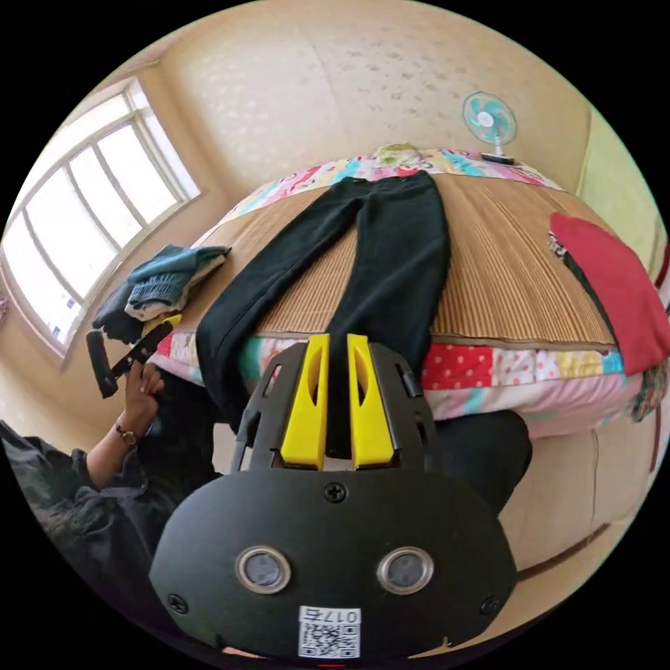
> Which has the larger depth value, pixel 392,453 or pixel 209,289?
Depth comparison of pixel 392,453 and pixel 209,289: the farther is pixel 209,289.
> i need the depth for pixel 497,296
In this image, the depth of pixel 497,296 is roughly 198 millimetres.
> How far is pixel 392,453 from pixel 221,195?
The Euclidean distance from pixel 392,453 to pixel 221,195 measures 2183 millimetres.
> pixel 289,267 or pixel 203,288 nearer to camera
In the comparison between pixel 289,267 and pixel 203,288, the closer to the camera is pixel 289,267.
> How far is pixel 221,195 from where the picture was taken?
The z-distance from the camera to pixel 221,195 is 1354 millimetres.
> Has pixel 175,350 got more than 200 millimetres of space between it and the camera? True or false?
True.
